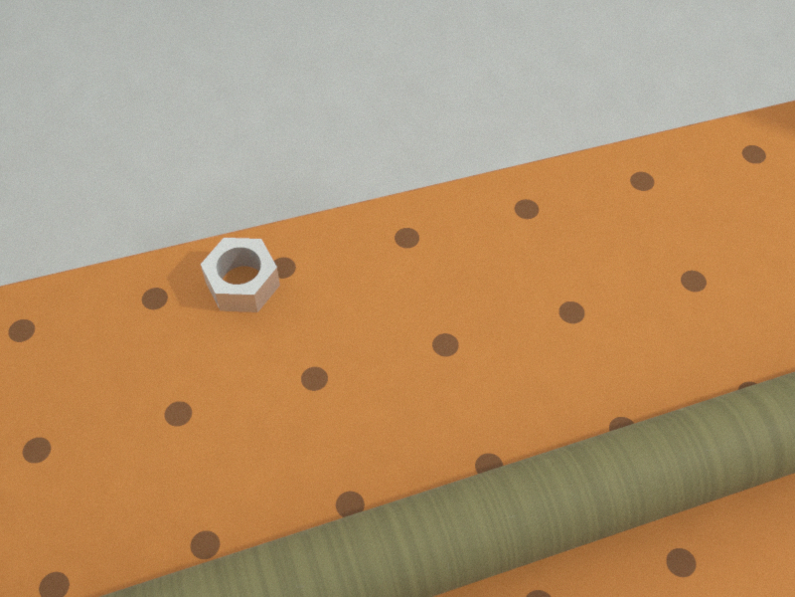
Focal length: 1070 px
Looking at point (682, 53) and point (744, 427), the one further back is point (682, 53).
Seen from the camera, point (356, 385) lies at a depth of 302 mm.
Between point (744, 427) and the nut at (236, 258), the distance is 150 mm.
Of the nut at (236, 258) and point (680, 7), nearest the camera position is the nut at (236, 258).
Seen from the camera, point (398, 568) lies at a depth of 251 mm.
